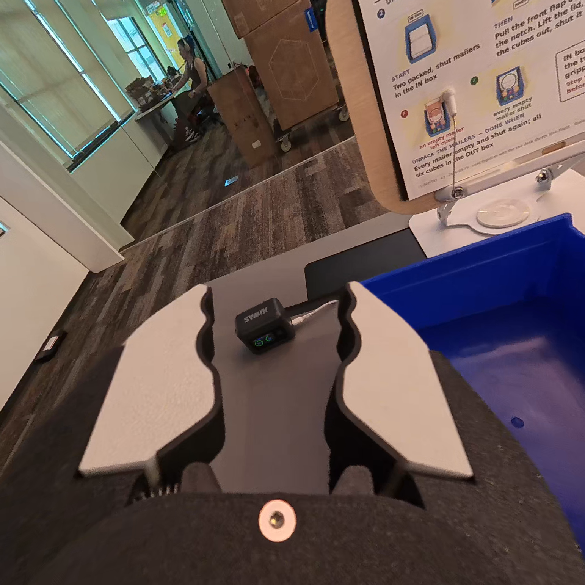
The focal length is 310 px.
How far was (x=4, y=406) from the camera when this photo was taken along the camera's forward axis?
2.06 m

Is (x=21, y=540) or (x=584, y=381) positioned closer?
(x=21, y=540)

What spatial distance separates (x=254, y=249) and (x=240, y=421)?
1.78m

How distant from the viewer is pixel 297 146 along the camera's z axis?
10.036 ft

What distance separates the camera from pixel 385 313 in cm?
10.8

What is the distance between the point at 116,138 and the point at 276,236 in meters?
3.67

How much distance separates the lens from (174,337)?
3.61 inches

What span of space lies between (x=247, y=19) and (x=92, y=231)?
84.76 inches

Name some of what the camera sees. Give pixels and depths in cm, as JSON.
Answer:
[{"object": "empty blue bin", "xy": [469, 265], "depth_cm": 33.3}, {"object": "white stand", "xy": [508, 206], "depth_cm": 45.9}, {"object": "grey table", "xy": [272, 395], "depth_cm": 41.5}]

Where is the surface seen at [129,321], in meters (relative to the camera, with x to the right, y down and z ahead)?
(-1.193, 0.219, 2.182)

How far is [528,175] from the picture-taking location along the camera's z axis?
489mm

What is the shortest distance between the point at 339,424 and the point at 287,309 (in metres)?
0.44

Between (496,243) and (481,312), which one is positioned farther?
(481,312)

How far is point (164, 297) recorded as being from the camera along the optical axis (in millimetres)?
2194

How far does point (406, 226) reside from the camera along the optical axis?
0.54 m

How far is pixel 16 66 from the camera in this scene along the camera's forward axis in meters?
3.26

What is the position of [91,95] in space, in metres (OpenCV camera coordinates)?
(-2.794, -2.714, 4.268)

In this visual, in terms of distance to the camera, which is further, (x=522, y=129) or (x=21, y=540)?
(x=522, y=129)
